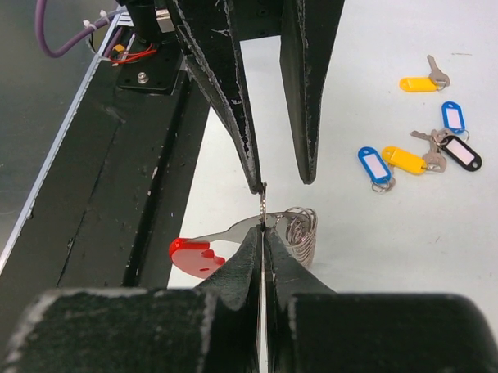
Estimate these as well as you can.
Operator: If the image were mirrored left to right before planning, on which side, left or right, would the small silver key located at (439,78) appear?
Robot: Left
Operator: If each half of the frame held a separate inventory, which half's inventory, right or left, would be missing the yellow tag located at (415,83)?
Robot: Left
